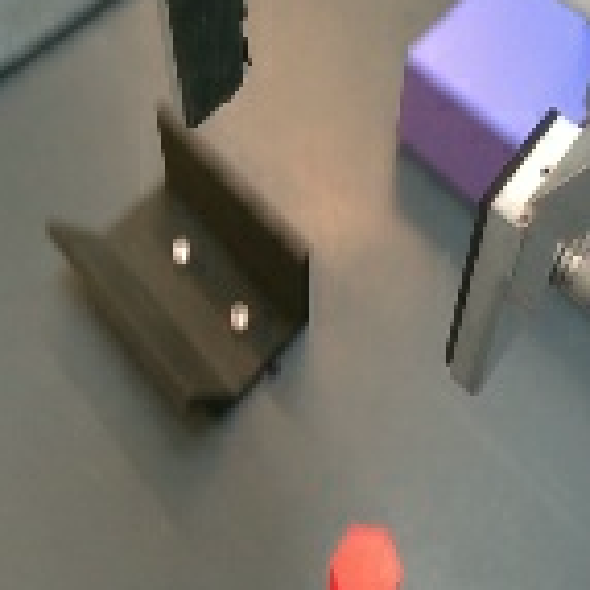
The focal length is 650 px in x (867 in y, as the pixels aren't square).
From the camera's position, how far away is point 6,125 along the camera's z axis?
44.2 cm

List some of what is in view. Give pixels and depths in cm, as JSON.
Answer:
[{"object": "board", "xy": [501, 84], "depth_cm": 37.6}, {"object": "fixture", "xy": [187, 282], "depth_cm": 37.3}]

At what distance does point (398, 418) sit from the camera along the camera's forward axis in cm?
33.9

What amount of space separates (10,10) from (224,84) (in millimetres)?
359

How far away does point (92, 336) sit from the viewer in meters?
0.364

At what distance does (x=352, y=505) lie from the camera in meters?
0.317

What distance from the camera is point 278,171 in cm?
42.0

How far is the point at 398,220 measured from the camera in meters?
0.401

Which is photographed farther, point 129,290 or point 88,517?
point 129,290

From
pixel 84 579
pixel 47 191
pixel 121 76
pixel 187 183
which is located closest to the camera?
pixel 84 579

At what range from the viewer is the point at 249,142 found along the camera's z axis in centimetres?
43.3

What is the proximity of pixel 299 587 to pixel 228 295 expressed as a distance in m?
0.132

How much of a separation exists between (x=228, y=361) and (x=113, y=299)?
2.57 inches

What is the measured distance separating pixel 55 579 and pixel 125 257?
14.4 centimetres

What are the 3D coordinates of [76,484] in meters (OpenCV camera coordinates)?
(-0.111, 0.073, 0.323)

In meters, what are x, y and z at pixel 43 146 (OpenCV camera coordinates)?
(-0.168, -0.074, 0.432)

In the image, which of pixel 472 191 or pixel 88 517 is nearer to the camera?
pixel 88 517

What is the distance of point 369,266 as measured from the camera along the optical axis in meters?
0.385
